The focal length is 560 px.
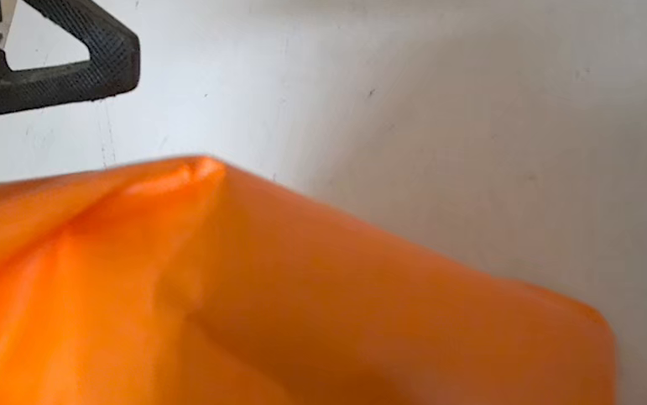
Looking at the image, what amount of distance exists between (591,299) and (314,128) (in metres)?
0.112

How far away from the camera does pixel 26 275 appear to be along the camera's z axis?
79 millimetres

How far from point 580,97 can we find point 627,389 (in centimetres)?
7.1

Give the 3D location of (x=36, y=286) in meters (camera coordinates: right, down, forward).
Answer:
(-0.043, 0.012, 0.079)

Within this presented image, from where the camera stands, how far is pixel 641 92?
0.538 feet

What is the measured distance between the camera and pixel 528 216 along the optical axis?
0.175m

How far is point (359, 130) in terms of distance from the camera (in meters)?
0.218

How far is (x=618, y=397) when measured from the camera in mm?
155

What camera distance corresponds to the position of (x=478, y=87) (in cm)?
19.2

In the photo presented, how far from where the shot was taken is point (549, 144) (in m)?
0.175

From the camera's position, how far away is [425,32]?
8.20 inches

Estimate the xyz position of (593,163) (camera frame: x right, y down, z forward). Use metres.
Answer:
(0.069, -0.010, 0.168)

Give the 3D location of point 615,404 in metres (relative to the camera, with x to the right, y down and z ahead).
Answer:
(0.067, 0.045, 0.153)

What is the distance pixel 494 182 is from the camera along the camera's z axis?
0.598 ft
